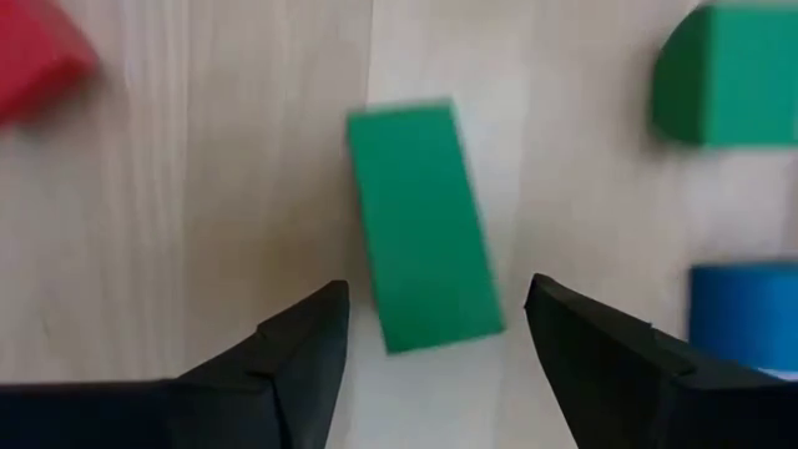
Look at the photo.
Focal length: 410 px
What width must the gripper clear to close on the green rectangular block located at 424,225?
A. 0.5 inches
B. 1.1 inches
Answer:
B
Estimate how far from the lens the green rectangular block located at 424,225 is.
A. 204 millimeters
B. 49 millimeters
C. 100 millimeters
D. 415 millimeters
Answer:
C
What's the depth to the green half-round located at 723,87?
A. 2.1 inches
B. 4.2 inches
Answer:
B
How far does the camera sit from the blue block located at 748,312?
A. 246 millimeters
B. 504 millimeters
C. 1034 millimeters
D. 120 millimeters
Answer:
D
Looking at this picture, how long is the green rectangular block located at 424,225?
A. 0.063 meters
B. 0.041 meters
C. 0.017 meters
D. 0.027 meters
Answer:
A
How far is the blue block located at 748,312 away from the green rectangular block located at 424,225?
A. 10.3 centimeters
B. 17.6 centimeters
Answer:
A
